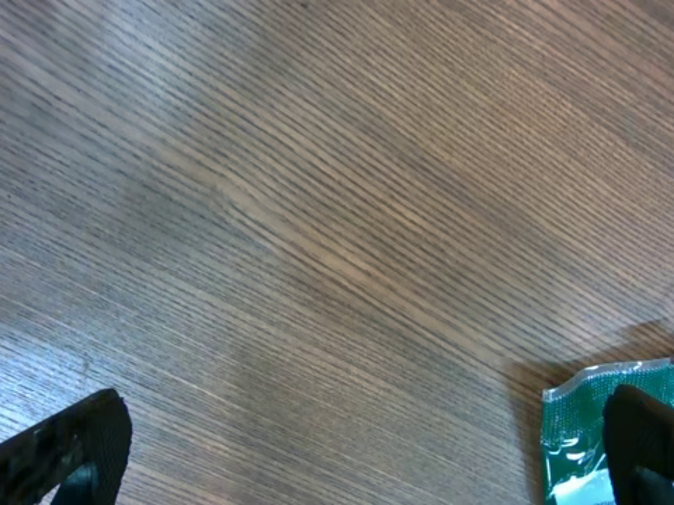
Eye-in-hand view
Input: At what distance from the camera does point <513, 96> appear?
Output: 6.3 inches
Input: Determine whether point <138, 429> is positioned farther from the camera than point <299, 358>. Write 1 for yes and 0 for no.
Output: 0
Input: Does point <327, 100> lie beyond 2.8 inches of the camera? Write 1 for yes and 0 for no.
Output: 1
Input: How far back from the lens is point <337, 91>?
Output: 6.2 inches
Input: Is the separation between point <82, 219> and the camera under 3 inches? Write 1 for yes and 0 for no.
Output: 0
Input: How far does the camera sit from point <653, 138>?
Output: 6.4 inches
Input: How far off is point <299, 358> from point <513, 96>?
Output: 4.8 inches
